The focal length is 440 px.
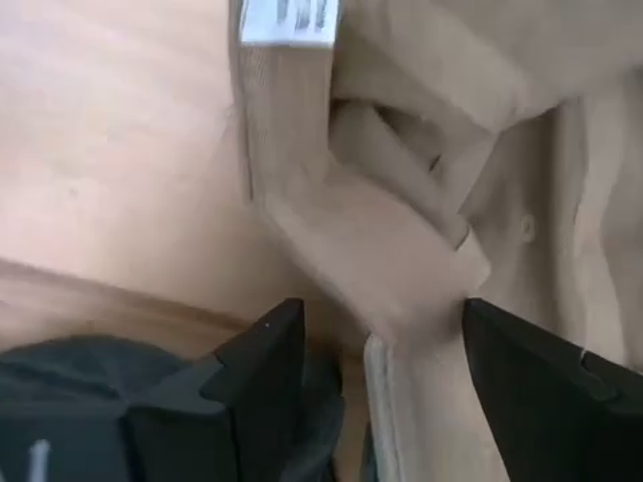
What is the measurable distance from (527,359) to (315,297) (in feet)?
0.264

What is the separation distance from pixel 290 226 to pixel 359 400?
8.8cm

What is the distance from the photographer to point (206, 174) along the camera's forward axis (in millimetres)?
132

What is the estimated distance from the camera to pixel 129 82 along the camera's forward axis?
0.124m

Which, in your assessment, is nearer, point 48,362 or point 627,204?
point 48,362

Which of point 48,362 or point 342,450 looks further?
point 342,450

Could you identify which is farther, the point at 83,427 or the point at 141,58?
the point at 141,58

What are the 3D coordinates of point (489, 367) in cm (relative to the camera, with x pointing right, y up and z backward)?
(3.5, -2.6, -8.8)

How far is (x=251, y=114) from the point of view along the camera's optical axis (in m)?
0.082

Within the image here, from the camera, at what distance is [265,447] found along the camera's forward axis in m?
0.074

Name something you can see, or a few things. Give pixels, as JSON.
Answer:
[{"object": "rim band", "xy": [382, 289]}]

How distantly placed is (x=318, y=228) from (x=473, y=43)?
52mm

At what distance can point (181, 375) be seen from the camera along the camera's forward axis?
6.8 centimetres

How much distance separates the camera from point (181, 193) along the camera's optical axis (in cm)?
13.2

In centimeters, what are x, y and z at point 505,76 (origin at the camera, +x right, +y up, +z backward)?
(4.1, 3.7, -9.5)

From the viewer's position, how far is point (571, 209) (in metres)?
0.127

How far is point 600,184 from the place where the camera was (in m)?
0.137

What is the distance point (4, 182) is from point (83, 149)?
0.91 inches
